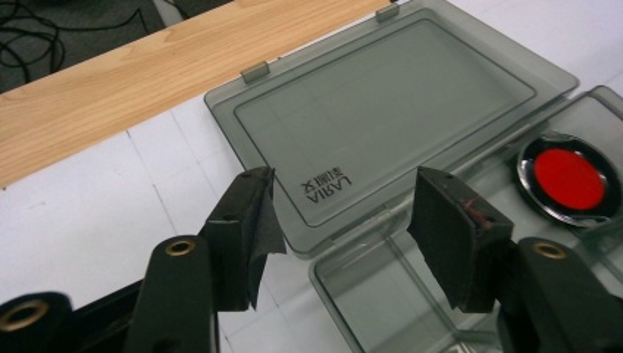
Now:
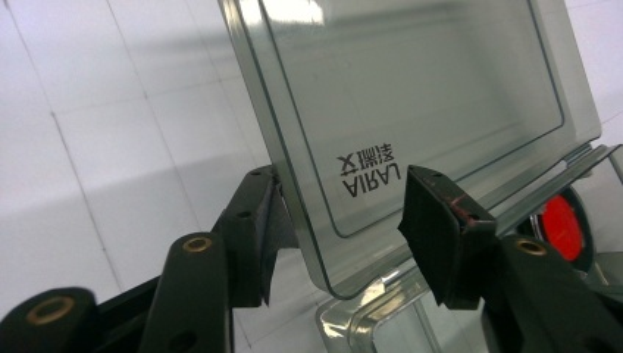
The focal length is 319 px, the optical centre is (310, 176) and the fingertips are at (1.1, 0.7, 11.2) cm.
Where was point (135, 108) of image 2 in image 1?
[193, 170]
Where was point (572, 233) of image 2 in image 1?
[584, 181]
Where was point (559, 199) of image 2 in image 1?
[556, 151]
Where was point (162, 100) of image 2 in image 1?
[207, 162]
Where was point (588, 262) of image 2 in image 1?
[613, 207]
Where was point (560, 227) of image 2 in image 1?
[564, 177]
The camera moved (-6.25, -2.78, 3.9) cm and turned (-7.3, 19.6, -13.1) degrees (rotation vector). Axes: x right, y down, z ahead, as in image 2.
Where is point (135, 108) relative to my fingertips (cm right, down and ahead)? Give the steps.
Match in image 1: (193, 170)
Lens distortion: small
Corrected for the turn = (193, 170) rotated by (7.3, -19.6, 13.1) degrees = (53, 76)
Parallax in x = 53 - 135 = -82 px
Pixels from centre = 53 - 310 = -257 px
Depth = (focal length * move right - pixels from centre * move ahead) / parallax = (319 * (-6.25) - (-257) * 3.9) / (-82) = (-1993.75 - (-1002.3)) / (-82) = -991.45 / (-82) = 12.1 cm
Right of the camera = (x - centre x) * depth / focal length = (135 - 310) * 12.1 / 319 = -6.6 cm
Down from the camera = (y - centre y) * depth / focal length = (108 - 176) * 12.1 / 319 = -2.6 cm
Offset = (right, down, depth) - fingertips = (-6.6, -2.6, 12.1) - (1.1, 0.7, 11.2) = (-7.7, -3.3, 0.9) cm
Is that point where the fingertips would close? no
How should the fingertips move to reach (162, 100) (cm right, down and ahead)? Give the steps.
Match in image 1: (207, 162)
Lens distortion: small
Corrected for the turn = (207, 162) rotated by (7.3, -19.6, 13.1) degrees = (75, 71)
Parallax in x = 75 - 162 = -87 px
Pixels from centre = 75 - 310 = -235 px
Depth = (focal length * move right - pixels from centre * move ahead) / parallax = (319 * (-6.25) - (-235) * 3.9) / (-87) = (-1993.75 - (-916.5)) / (-87) = -1077.25 / (-87) = 12.4 cm
Right of the camera = (x - centre x) * depth / focal length = (162 - 310) * 12.4 / 319 = -5.8 cm
Down from the camera = (y - centre y) * depth / focal length = (100 - 176) * 12.4 / 319 = -3.0 cm
Offset = (right, down, depth) - fingertips = (-5.8, -3.0, 12.4) - (1.1, 0.7, 11.2) = (-6.9, -3.7, 1.2) cm
Is that point where the fingertips would close? no
